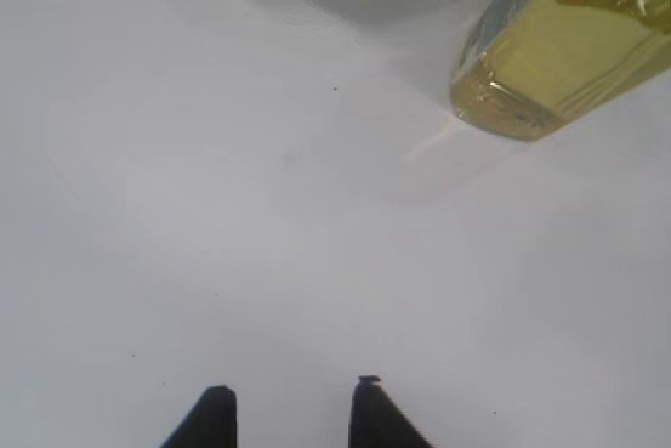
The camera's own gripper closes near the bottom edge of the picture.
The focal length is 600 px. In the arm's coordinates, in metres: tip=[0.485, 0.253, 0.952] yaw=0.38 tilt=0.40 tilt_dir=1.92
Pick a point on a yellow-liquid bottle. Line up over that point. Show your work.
Yellow-liquid bottle: pixel (542, 61)
Going straight down, the gripper lands at: (284, 344)
Offset right in the picture ≈ 0.102 m
Offset up in the picture ≈ 0.122 m
Picture right, in the arm's axes = (cos(yaw), sin(yaw)) = (cos(0.38), sin(0.38)) = (0.929, 0.371)
Picture up, in the arm's axes = (-sin(yaw), cos(yaw)) = (-0.371, 0.929)
Move = offset right × picture right + offset up × picture up = 0.102 × (0.929, 0.371) + 0.122 × (-0.371, 0.929) = (0.049, 0.151) m
Target = tip + move = (0.485, 0.253) + (0.049, 0.151) = (0.534, 0.404) m
Length of the move = √(0.049² + 0.151²) = 0.159 m
Already lined up (within 0.02 m)? 0.159 ≥ 0.02, so no
